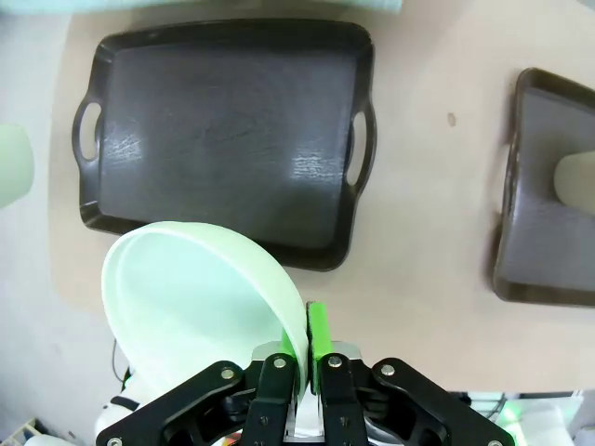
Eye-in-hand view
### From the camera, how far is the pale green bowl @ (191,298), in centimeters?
Its depth is about 16.7 centimeters.

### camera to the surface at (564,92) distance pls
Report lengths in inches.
Roughly 11.9 inches.

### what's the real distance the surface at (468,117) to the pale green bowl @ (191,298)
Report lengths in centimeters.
The distance is about 35.4 centimeters.

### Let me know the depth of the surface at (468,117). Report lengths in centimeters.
34.8 centimeters or so.

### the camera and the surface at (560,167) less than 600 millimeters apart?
Yes.

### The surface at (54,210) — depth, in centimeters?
Roughly 47.4 centimeters.

